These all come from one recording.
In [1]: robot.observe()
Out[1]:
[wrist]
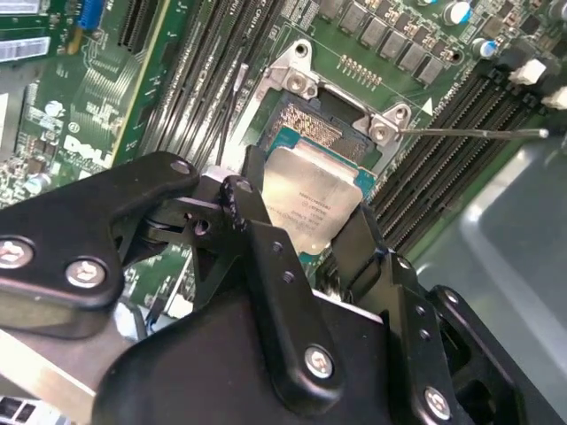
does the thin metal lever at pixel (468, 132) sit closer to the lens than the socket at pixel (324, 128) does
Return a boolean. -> true
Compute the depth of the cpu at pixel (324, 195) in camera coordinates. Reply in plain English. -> The cpu at pixel (324, 195) sits 0.143 meters from the camera.
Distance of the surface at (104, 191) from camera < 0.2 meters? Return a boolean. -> true
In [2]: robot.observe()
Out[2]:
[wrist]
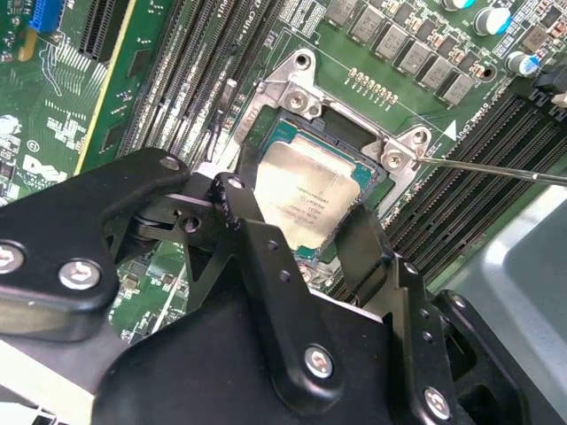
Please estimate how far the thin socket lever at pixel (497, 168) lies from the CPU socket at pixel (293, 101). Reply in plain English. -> Between the thin socket lever at pixel (497, 168) and the CPU socket at pixel (293, 101), the distance is 0.073 meters.
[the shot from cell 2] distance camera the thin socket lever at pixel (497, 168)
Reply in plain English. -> In camera coordinates, the thin socket lever at pixel (497, 168) has a depth of 0.107 meters.
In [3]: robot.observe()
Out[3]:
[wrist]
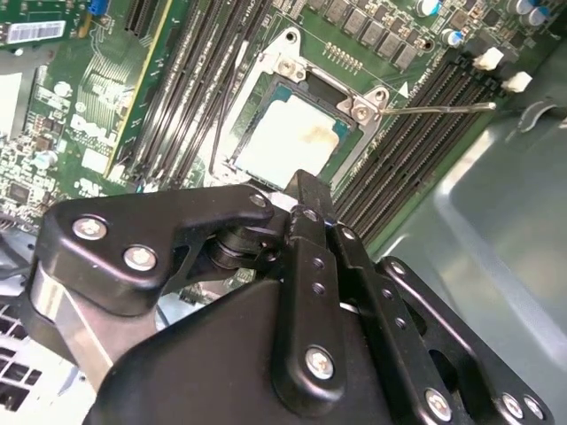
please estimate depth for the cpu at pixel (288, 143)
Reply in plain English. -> The z-distance from the camera to the cpu at pixel (288, 143) is 0.195 meters.
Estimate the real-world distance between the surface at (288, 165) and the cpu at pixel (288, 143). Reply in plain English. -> The segment joining the surface at (288, 165) and the cpu at pixel (288, 143) has a length of 0.013 meters.
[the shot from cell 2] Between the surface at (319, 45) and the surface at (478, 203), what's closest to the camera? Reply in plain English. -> Between the surface at (319, 45) and the surface at (478, 203), the one that comes first in depth is the surface at (319, 45).
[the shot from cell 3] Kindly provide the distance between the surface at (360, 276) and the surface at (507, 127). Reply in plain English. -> A string stretched from the surface at (360, 276) to the surface at (507, 127) would measure 0.151 meters.
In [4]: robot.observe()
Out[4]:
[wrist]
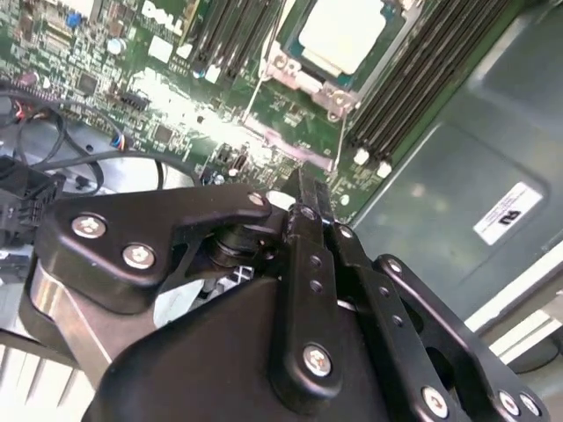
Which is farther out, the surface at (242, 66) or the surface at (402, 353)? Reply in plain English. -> Of the surface at (242, 66) and the surface at (402, 353), the one sitting further away is the surface at (242, 66).
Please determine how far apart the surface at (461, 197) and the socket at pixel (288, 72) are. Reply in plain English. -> The distance from the surface at (461, 197) to the socket at pixel (288, 72) is 0.132 meters.
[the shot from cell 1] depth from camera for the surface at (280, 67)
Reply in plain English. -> Seen from the camera, the surface at (280, 67) lies at a depth of 0.161 meters.
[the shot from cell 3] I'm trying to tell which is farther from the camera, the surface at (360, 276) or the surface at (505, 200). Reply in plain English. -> Comparing the surface at (360, 276) with the surface at (505, 200), the object at greater depth is the surface at (505, 200).
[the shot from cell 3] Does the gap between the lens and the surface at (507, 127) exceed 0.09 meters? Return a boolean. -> true
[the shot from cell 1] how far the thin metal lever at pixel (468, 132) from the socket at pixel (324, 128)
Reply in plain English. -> The distance from the thin metal lever at pixel (468, 132) to the socket at pixel (324, 128) is 0.067 meters.
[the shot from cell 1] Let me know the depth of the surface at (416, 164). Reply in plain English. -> Judging by eye, the surface at (416, 164) is 0.178 meters from the camera.
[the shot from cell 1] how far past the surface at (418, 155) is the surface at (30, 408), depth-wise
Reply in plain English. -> How much farther the surface at (30, 408) is than the surface at (418, 155) from the camera: 0.042 meters.
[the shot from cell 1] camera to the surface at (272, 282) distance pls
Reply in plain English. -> The image puts the surface at (272, 282) at a depth of 0.073 meters.
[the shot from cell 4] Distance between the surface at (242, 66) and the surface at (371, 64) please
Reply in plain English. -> The Euclidean distance from the surface at (242, 66) to the surface at (371, 64) measures 0.087 meters.
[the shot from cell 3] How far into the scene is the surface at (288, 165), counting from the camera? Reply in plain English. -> The surface at (288, 165) appears at a camera distance of 0.202 meters.
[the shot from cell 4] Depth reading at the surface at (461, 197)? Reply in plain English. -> The camera depth at the surface at (461, 197) is 0.194 meters.
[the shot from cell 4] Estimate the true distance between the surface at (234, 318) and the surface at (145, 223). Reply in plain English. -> The surface at (145, 223) lies at a distance from the surface at (234, 318) of about 0.030 meters.
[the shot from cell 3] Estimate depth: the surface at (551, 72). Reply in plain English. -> The camera sees the surface at (551, 72) at a depth of 0.176 meters.
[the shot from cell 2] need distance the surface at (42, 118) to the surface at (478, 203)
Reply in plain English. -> The Euclidean distance from the surface at (42, 118) to the surface at (478, 203) measures 0.192 meters.
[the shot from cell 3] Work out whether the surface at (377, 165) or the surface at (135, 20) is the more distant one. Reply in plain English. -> Seen from the camera, of the surface at (377, 165) and the surface at (135, 20) the further one is the surface at (377, 165).
